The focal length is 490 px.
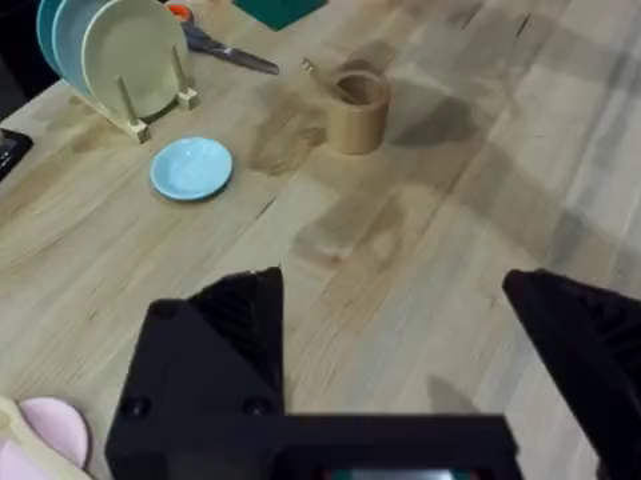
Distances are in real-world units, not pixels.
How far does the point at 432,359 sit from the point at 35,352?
30.8cm

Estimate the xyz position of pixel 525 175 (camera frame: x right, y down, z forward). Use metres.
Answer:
(0.194, -0.062, 0.479)

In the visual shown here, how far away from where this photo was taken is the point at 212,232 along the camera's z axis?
43.4 centimetres

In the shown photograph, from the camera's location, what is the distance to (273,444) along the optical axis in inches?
4.46

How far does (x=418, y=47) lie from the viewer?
1.932 feet

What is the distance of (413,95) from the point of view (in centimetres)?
54.2

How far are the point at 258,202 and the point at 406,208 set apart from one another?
137mm

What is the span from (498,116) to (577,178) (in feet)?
0.331

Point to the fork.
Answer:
[319,76]

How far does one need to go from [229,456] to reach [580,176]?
0.467 m

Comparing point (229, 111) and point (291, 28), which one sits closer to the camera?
point (229, 111)

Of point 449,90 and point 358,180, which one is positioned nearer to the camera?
point 358,180

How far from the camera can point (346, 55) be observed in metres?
0.580

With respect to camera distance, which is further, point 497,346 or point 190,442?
point 497,346

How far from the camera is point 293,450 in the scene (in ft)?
0.377

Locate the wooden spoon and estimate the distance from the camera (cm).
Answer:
(19, 430), 31.8 cm

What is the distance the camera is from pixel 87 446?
1.052 ft

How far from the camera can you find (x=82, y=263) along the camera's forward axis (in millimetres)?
413

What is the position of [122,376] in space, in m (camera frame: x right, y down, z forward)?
(-0.151, 0.104, 0.359)
